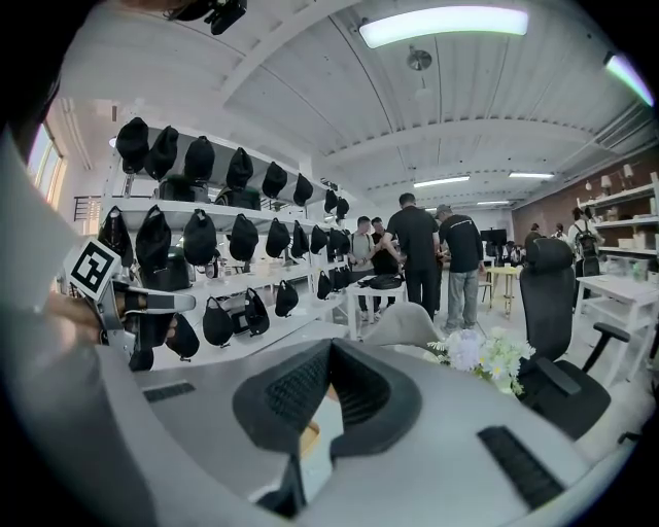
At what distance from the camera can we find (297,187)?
46.00 inches

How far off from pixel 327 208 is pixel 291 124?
1396 millimetres

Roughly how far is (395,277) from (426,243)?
483 mm

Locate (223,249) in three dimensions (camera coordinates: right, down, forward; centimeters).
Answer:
(-369.4, -47.2, 467.0)

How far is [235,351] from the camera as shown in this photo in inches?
28.72

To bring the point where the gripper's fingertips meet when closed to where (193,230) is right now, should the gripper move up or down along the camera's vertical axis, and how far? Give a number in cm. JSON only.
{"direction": "up", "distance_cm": 20.1}

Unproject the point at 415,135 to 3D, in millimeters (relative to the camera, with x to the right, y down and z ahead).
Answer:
(1191, -1839, 1696)

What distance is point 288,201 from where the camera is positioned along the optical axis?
1.88 meters

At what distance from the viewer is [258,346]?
0.82m

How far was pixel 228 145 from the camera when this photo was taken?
26.74 inches

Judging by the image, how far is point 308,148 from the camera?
2108mm

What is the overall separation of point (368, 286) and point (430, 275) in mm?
685

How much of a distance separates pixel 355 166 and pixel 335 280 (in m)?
2.57

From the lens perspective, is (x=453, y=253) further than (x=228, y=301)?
Yes

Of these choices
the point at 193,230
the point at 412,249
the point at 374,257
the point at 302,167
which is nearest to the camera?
the point at 193,230

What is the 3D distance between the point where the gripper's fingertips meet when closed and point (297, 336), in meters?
1.93

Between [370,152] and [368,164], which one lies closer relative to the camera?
[370,152]

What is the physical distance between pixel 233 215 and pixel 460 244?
2.16 m

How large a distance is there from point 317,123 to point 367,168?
1.59 meters

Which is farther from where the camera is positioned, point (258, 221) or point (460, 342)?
point (258, 221)

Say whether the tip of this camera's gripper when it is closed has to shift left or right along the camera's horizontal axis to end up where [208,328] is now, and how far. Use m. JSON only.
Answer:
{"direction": "left", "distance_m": 0.554}

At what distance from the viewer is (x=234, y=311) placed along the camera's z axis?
0.92 m

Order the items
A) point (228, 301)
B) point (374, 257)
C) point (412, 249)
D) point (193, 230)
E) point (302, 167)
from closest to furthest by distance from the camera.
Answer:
point (193, 230) → point (228, 301) → point (412, 249) → point (302, 167) → point (374, 257)

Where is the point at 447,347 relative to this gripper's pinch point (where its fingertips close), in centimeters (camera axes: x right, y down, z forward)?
(27.2, 14.1, 17.8)

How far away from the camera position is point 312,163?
219.9 centimetres

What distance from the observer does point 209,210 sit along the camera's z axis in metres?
0.63

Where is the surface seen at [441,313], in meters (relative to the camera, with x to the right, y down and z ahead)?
(1.830, 0.842, 2.241)
